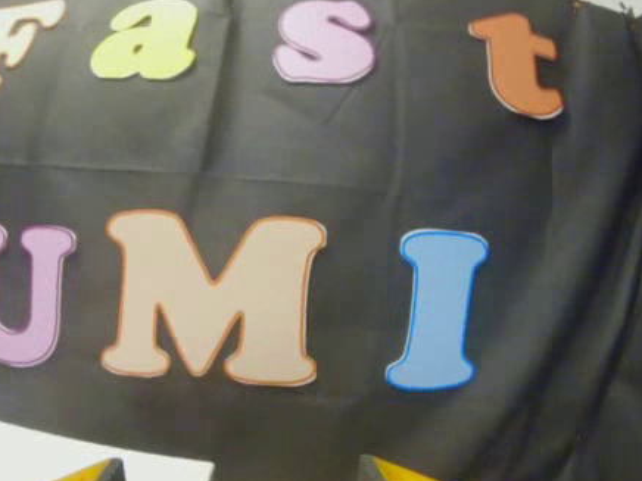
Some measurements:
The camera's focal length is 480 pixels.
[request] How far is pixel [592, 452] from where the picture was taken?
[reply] 75.1 cm
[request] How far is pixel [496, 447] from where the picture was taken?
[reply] 76.9 cm
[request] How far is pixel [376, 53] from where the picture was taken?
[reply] 83.1 cm
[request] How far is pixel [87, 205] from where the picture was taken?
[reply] 75.6 cm
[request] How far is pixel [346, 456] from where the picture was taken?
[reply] 74.3 cm
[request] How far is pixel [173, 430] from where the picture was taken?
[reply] 72.0 cm
